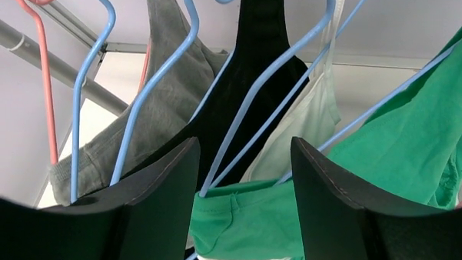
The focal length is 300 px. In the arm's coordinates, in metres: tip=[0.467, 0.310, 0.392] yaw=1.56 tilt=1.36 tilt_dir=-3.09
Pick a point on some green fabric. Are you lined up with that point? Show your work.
Green fabric: at (410, 149)
Where the gripper would land if lowered straight down: (275, 184)
Error right in the image ≈ 0.120 m
Error up in the image ≈ 0.048 m
Image right, in the arm's axes = (cos(yaw), sin(yaw)) = (cos(1.56), sin(1.56)) = (0.011, 1.000)
Image up, in the arm's axes = (-sin(yaw), cos(yaw)) = (-1.000, 0.011)
Move = error right * image right + error up * image up = 0.120 * (0.011, 1.000) + 0.048 * (-1.000, 0.011) = (-0.047, 0.121) m
Goal = tip + move = (0.467, 0.310) + (-0.047, 0.121) = (0.420, 0.431) m
Length of the move = sqrt((-0.047)^2 + 0.121^2) = 0.130 m
Lined up (within 0.02 m)? 0.130 >= 0.02, so no
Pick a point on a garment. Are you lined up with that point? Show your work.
Garment: at (171, 105)
Where the gripper would land if lowered straight down: (275, 184)
Error right in the image ≈ -0.124 m
Error up in the image ≈ 0.107 m
Image right, in the arm's axes = (cos(yaw), sin(yaw)) = (cos(1.56), sin(1.56)) = (0.011, 1.000)
Image up, in the arm's axes = (-sin(yaw), cos(yaw)) = (-1.000, 0.011)
Move = error right * image right + error up * image up = -0.124 * (0.011, 1.000) + 0.107 * (-1.000, 0.011) = (-0.108, -0.123) m
Goal = tip + move = (0.467, 0.310) + (-0.108, -0.123) = (0.359, 0.187) m
Length of the move = sqrt((-0.108)^2 + (-0.123)^2) = 0.164 m
Lined up (within 0.02 m)? 0.164 >= 0.02, so no
